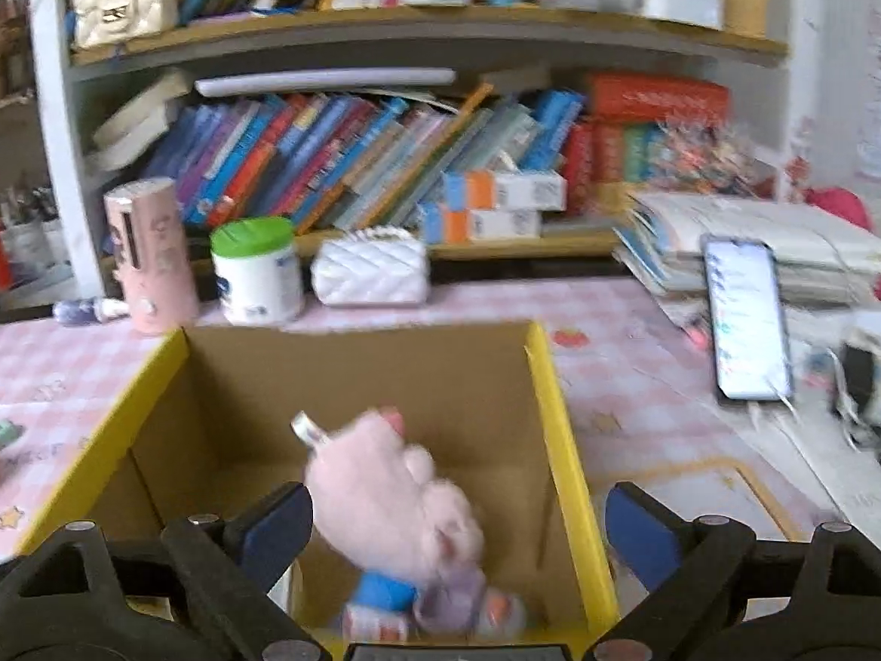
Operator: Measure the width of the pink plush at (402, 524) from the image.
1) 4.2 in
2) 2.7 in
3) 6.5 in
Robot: 2)
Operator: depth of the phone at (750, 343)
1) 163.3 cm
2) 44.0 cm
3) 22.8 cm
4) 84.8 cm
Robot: 2)
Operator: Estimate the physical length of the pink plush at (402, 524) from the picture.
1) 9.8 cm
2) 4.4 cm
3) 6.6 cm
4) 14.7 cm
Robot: 1)
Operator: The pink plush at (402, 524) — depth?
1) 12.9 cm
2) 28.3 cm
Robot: 2)
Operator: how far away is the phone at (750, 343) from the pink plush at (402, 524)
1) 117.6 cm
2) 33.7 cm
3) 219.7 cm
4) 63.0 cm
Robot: 2)
